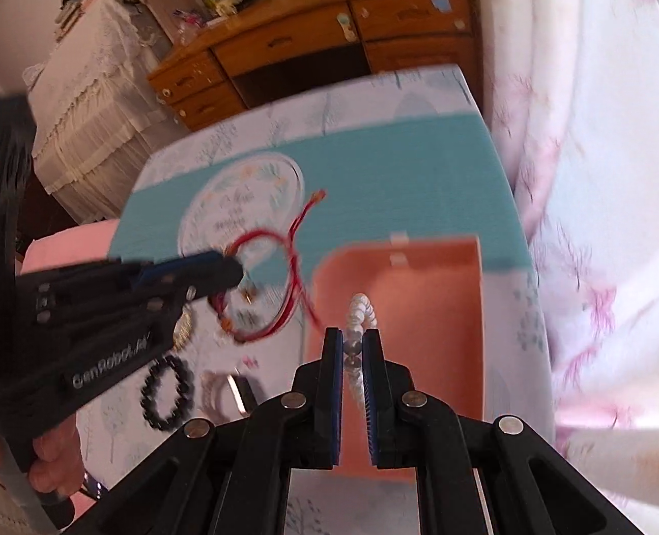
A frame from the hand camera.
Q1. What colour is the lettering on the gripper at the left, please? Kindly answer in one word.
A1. White

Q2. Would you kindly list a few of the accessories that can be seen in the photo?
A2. Red cord loop, white beads, black beaded bracelet

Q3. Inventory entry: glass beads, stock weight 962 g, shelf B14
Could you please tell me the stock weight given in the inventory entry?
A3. 962 g

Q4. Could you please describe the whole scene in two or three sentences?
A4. Two black grippers are working over a cloth-covered table, one holding a red cord loop and the other a string of white beads above a salmon-coloured tray. A black beaded bracelet and other small accessories lie on the table. Behind it are a wooden piece of furniture with drawers and a lace-covered object, with a floral curtain on the right.

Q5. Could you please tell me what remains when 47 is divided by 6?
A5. The remainder is 5 when 47 is divided by 6.

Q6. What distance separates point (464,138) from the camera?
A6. Roughly 13.1in.

